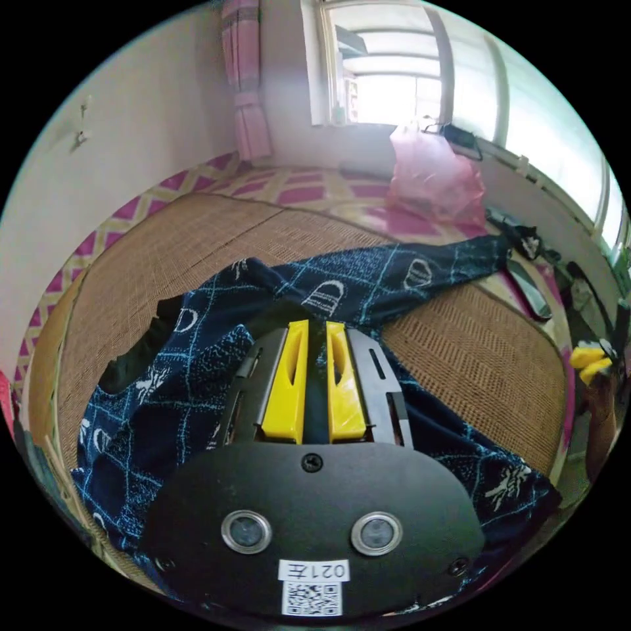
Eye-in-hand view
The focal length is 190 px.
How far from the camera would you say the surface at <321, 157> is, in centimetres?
About 94.7 cm.

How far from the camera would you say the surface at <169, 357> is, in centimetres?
About 22.6 cm.

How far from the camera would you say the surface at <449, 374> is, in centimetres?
About 20.0 cm.

